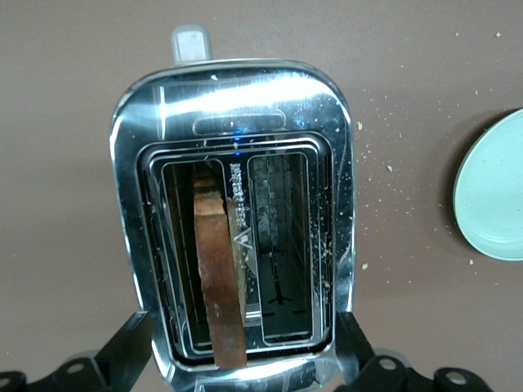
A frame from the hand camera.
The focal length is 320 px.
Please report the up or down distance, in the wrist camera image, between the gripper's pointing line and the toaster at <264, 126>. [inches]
Up by 4.1in.
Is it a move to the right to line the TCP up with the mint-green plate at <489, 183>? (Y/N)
Y.
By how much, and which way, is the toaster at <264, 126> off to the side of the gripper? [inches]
Right by 0.4in.
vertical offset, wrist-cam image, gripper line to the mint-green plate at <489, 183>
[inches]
Up by 2.5in.
